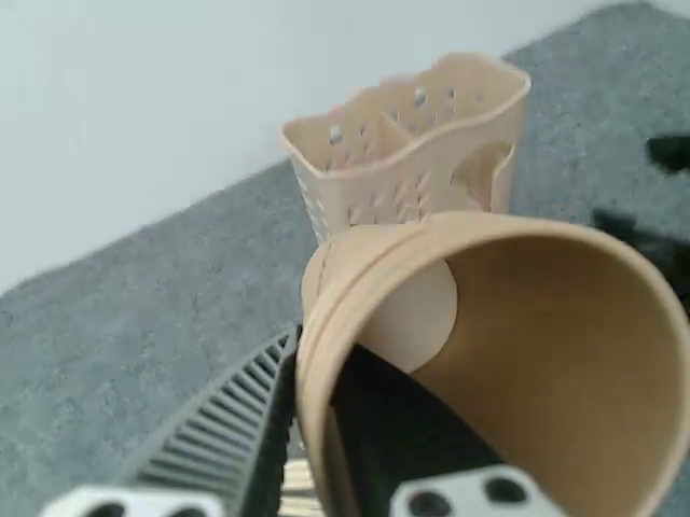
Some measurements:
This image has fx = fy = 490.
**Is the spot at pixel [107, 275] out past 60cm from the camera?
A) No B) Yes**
A)

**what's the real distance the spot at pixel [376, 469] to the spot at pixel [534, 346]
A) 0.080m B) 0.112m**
A)

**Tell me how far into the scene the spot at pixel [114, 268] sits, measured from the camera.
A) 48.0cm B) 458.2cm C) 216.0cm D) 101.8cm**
A)

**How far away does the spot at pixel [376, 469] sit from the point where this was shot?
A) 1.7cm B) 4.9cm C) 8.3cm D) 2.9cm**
C)

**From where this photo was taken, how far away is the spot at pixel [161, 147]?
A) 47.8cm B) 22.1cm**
A)

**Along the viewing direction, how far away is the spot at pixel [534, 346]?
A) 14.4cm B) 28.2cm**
A)

